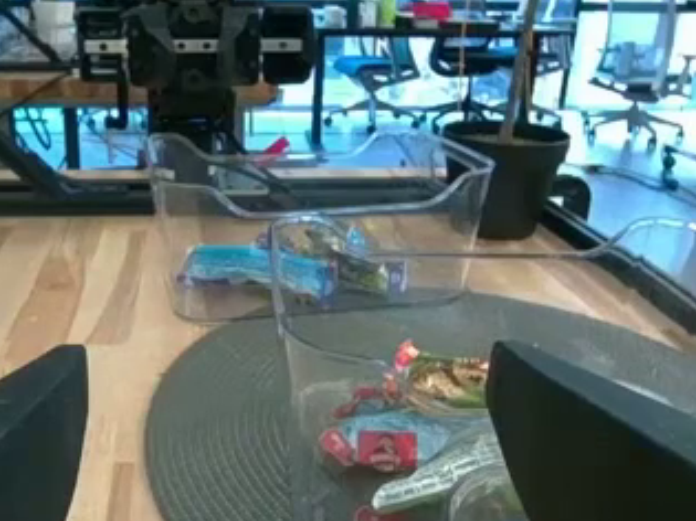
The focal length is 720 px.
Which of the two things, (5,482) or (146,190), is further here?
(146,190)

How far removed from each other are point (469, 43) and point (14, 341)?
14.885 feet

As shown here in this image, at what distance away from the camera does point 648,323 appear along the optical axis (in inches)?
22.55

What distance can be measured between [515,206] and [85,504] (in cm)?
50.9

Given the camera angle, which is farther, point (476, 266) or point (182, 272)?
point (476, 266)

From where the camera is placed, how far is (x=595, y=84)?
16.196 ft

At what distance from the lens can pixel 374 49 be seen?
4780 millimetres

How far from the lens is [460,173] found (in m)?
0.61

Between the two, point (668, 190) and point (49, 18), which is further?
point (668, 190)

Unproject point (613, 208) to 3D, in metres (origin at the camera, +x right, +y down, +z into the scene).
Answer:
(1.256, -0.251, 3.703)

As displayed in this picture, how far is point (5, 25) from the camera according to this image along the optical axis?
1801 millimetres

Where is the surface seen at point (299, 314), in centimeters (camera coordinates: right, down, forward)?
(-3.8, 4.0, 54.1)

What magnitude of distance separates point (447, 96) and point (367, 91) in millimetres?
513

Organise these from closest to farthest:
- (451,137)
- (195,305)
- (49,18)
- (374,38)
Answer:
(195,305)
(451,137)
(49,18)
(374,38)

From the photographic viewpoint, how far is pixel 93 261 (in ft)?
2.01

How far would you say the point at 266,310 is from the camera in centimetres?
54.5

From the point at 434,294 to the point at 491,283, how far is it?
0.220ft

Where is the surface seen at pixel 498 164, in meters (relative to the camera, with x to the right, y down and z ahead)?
(0.136, -0.089, 0.699)

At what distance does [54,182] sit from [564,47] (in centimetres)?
489.5

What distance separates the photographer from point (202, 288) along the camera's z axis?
1.815ft

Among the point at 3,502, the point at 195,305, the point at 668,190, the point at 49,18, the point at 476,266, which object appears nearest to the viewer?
the point at 3,502

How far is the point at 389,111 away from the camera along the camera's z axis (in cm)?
478.9

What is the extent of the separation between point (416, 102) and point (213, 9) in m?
4.42
